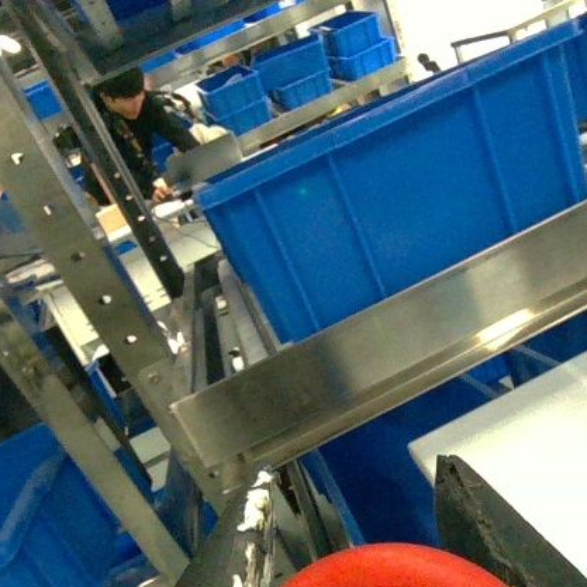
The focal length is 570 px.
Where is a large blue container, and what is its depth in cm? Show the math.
Pixel: (418, 179)
Endpoints: (236, 268), (572, 104)
Size in the image = √((572 − 236)² + (268 − 104)²) = 374 px
Physical size ≈ 32.8 cm
Distance = focal length × physical size ÷ size in the image = 570 × 32.8 ÷ 374 = 50.0 cm
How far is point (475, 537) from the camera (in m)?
0.078
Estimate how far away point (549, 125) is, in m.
0.498
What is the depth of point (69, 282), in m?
0.529
